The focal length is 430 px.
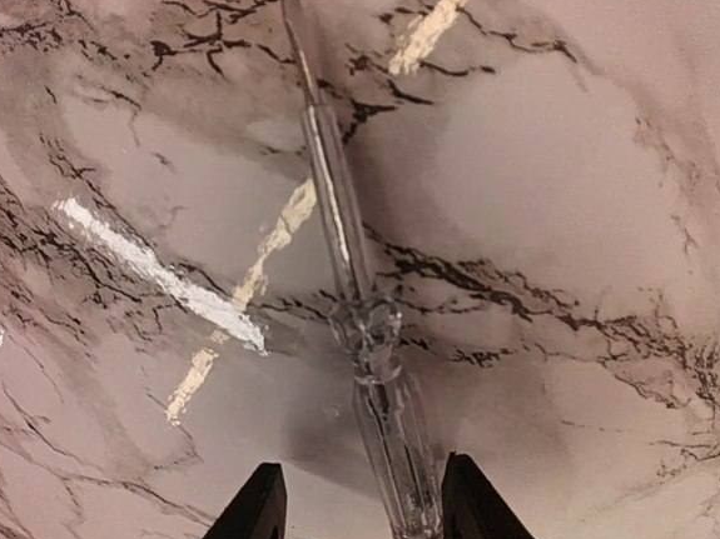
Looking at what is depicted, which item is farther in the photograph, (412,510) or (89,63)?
(412,510)

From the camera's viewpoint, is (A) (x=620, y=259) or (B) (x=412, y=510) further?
(B) (x=412, y=510)

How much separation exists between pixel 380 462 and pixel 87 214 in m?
0.09

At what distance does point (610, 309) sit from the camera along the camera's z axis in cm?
8.5

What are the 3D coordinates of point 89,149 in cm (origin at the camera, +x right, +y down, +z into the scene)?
(-5.7, -2.5, 7.6)

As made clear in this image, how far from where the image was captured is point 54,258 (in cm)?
8.5

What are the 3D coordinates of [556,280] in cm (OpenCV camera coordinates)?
(4.1, 0.2, 8.3)

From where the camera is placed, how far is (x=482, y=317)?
0.09 m

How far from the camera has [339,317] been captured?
3.40 inches

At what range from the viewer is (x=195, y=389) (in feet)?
0.31

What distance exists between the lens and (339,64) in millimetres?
71

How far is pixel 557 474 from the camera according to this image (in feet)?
0.34

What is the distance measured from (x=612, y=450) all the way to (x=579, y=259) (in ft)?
0.20

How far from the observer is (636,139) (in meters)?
0.07

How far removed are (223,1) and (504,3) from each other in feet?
0.17

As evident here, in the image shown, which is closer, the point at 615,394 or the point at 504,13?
the point at 504,13

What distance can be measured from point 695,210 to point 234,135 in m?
0.10
